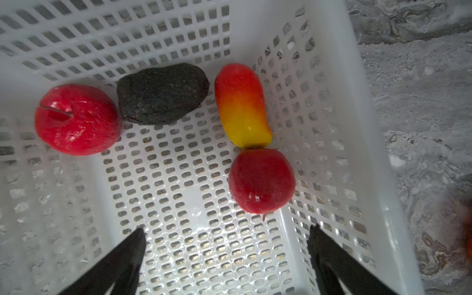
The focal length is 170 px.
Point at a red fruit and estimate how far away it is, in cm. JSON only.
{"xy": [76, 120], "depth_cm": 13.3}
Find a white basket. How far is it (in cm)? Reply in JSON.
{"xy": [362, 128], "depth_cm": 9.0}
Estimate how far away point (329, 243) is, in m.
0.080
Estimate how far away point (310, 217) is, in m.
0.151
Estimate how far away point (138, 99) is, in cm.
13.8
